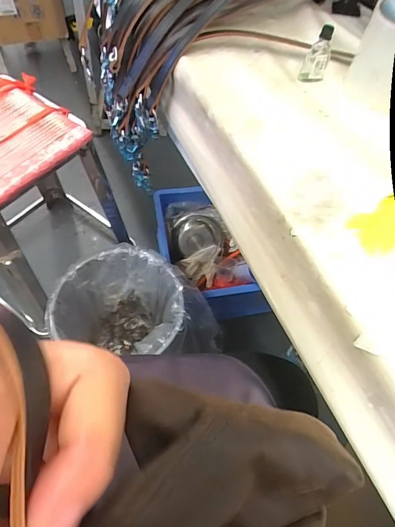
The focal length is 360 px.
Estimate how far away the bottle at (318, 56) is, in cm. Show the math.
Opposite edges: (328, 23), (308, 81)
True span: about 5.8 cm
Span in the image = sqrt((328 - 308)^2 + (81 - 23)^2) = 61 px
Depth = focal length * true span / span in the image = 360 * 5.8 / 61 = 34.2 cm
